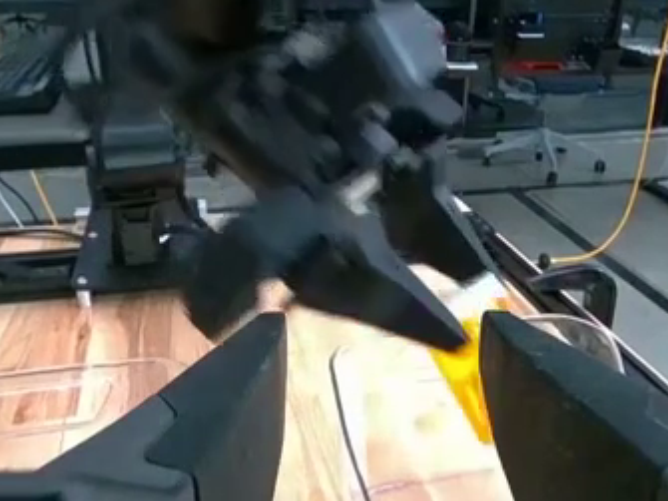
Estimate how far the spot at pixel (144, 154) lies from the spot at pixel (246, 334) in the physical scene. Answer in inches.

About 20.8 inches apart.

What's the distance between the spot at pixel (629, 320) and the spot at pixel (44, 312), in inches?

My estimate is 79.9 inches.

What depth would a depth sensor at the camera report for the spot at pixel (629, 320), in inches?

85.8 inches.

